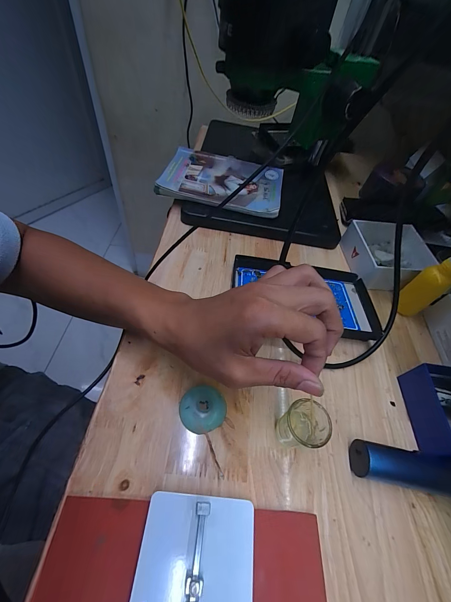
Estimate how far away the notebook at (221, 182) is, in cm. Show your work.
Endpoints: (162, 172), (281, 198)
Physical size ≈ 21.0 cm
Size in the image = √((281 − 162)² + (198 − 172)²) = 122 px
Focal length ≈ 260 px
Depth = focal length × physical size ÷ size in the image = 260 × 21.0 ÷ 122 = 44.8 cm
